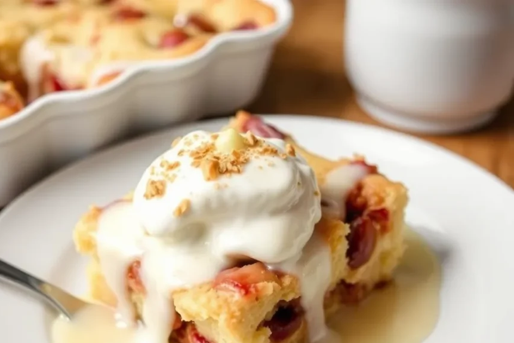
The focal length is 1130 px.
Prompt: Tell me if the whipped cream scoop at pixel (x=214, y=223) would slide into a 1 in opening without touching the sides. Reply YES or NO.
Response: NO

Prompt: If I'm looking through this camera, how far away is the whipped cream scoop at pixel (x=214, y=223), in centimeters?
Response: approximately 31 cm

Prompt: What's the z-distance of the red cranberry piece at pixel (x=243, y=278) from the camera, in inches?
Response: approximately 12 in

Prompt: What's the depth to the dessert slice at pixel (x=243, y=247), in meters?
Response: approximately 0.31 m

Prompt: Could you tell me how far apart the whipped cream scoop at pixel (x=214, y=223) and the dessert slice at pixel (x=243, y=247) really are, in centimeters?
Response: approximately 1 cm

